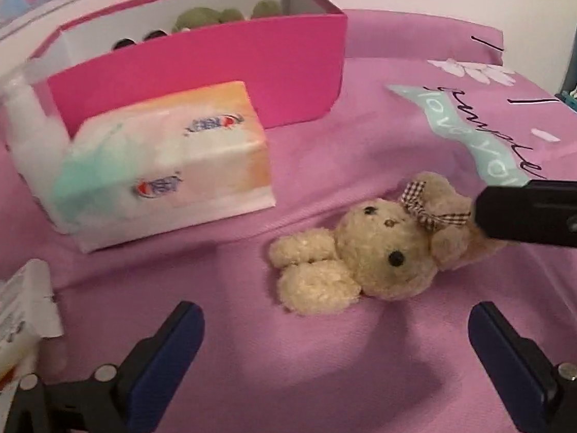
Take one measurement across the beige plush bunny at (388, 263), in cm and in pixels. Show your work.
Real size: about 5.0 cm
Opposite edges: (360, 203), (404, 298)
Size in the image = sqrt((404 - 360)^2 + (298 - 203)^2) = 105 px
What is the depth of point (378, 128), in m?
0.256
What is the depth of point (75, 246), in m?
0.154
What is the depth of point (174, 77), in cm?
18.0
